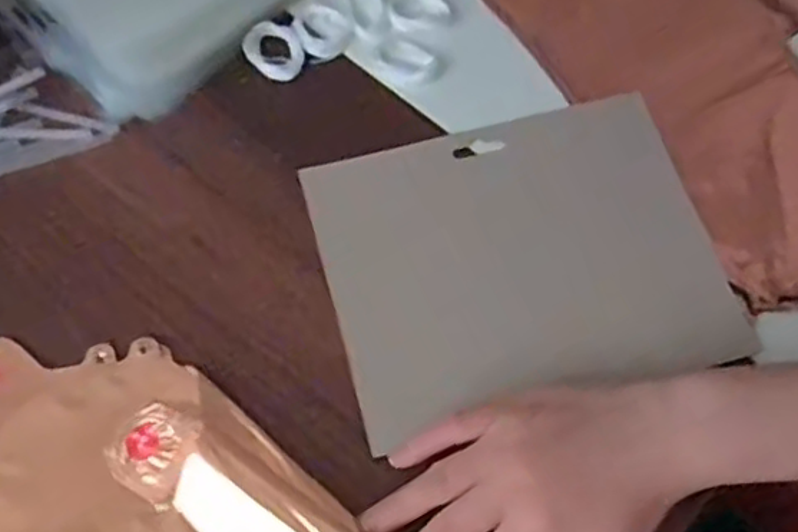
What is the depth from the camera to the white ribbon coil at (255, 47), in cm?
45.8
